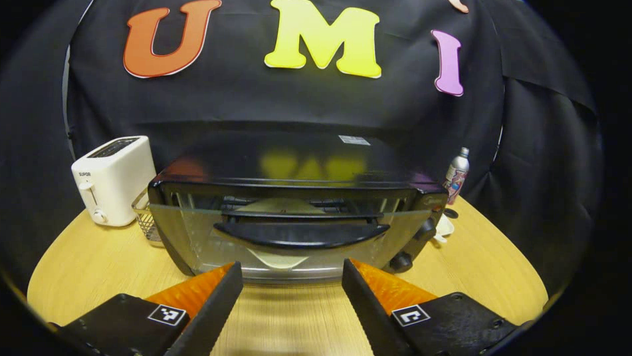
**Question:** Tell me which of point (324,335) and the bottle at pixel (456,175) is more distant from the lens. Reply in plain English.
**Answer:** The bottle at pixel (456,175) is more distant.

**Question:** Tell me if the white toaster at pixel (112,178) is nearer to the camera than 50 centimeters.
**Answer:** Yes.

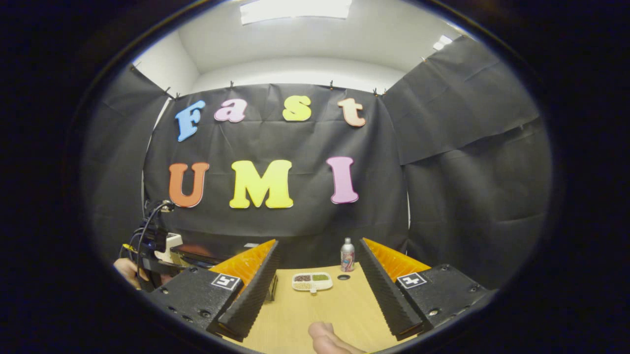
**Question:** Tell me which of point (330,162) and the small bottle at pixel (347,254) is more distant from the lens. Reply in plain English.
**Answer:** Point (330,162) is more distant.

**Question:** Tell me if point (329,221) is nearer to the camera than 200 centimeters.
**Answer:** Yes.

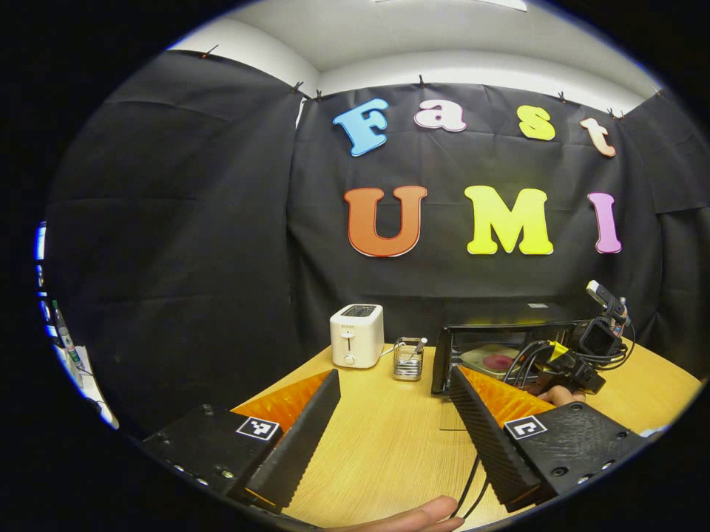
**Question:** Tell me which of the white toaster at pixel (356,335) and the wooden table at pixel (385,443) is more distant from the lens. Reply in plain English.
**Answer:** The white toaster is more distant.

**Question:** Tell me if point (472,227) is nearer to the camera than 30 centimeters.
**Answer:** No.

